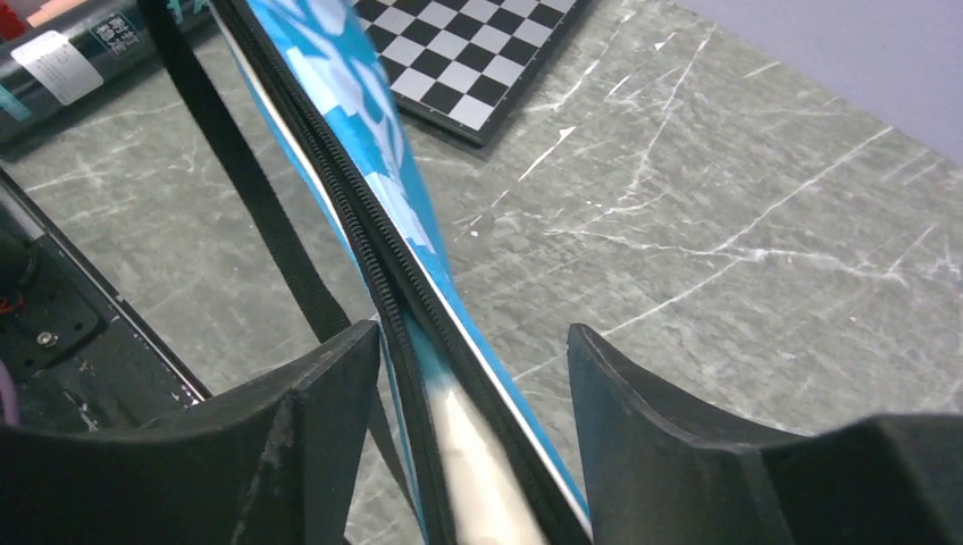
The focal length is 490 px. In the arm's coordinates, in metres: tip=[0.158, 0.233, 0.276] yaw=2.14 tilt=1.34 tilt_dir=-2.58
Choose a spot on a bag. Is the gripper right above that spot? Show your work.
Bag: at (476, 445)
Going straight down, the gripper lands at: (468, 447)
Offset right in the image ≈ 0.002 m
Offset up in the image ≈ -0.034 m
Image right, in the arm's axes = (cos(yaw), sin(yaw)) = (cos(2.14), sin(2.14)) = (-0.539, 0.842)
Image up, in the arm's axes = (-sin(yaw), cos(yaw)) = (-0.842, -0.539)
Move = offset right × image right + offset up × image up = 0.002 × (-0.539, 0.842) + (-0.034) × (-0.842, -0.539) = (0.028, 0.020) m
New position = tip + move = (0.158, 0.233) + (0.028, 0.020) = (0.186, 0.253) m
Distance to move = √(0.028² + 0.020²) = 0.034 m
Lined up (within 0.02 m)? 0.034 ≥ 0.02, so no
